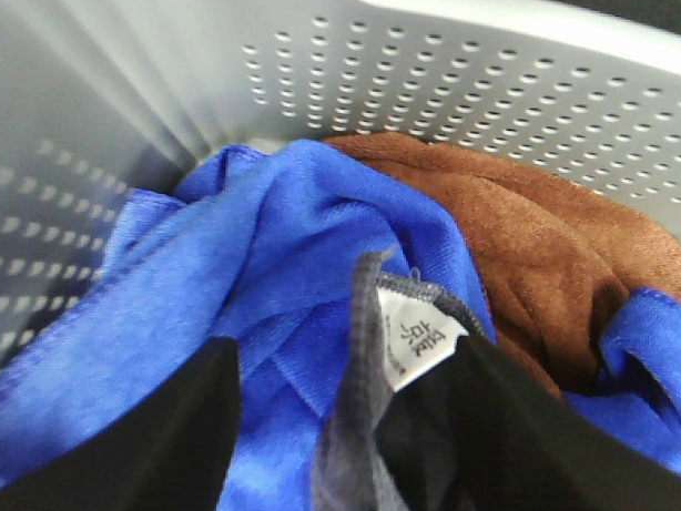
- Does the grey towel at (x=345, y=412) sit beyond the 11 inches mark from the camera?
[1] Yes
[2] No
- 2
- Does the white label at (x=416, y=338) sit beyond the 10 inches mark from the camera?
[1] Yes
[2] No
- 2
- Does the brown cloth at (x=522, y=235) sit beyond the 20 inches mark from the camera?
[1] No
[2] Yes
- 1
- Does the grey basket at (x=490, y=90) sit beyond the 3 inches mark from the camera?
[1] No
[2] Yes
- 2
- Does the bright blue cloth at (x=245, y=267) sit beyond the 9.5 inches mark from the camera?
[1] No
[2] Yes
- 1
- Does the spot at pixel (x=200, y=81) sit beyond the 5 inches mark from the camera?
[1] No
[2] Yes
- 2
